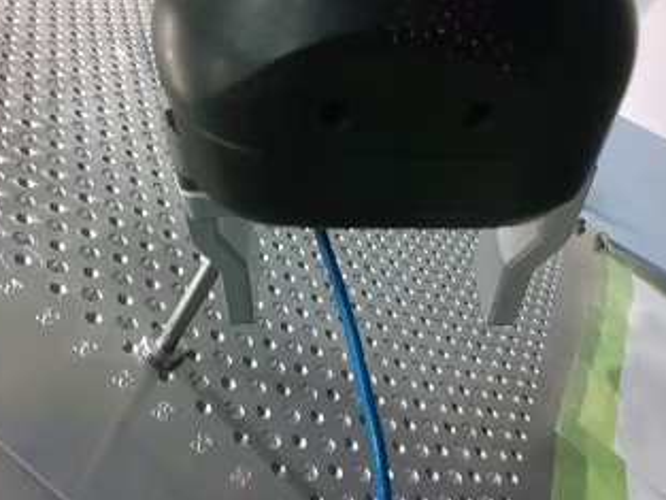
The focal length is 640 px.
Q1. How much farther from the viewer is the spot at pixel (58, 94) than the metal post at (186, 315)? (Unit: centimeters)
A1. 13.3 centimeters

